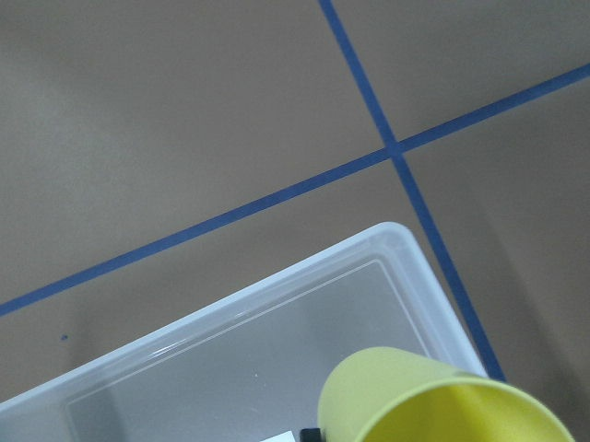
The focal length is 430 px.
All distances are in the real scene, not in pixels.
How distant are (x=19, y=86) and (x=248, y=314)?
12.06 inches

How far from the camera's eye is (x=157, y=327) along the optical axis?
35.4 cm

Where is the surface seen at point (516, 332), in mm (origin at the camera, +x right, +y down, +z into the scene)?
(165, 82, 319)

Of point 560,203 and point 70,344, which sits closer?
point 560,203

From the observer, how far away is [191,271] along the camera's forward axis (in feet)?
1.176

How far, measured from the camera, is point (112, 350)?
14.09 inches

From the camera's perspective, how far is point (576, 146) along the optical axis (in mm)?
329

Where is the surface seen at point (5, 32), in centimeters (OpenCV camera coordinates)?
(-28.1, -18.5, 41.2)

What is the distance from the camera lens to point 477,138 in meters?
0.340

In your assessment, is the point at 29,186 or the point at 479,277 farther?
the point at 29,186

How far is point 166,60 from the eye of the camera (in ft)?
1.267

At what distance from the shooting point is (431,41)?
35.5 centimetres

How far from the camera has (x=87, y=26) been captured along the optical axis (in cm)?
40.2

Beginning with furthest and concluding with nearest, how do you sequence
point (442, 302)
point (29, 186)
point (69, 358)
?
point (29, 186)
point (69, 358)
point (442, 302)

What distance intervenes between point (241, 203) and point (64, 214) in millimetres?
160

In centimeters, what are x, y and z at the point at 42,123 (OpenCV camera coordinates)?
(-23.2, -9.2, 39.4)

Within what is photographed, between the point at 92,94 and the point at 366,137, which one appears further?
the point at 92,94

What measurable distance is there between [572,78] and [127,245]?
0.387 metres

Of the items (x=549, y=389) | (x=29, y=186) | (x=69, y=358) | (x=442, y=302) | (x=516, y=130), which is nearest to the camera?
(x=442, y=302)

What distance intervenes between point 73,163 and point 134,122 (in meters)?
0.066

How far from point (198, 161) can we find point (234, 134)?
3.9 centimetres

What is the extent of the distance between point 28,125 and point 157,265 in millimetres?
184

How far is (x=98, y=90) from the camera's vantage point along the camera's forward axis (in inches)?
15.40
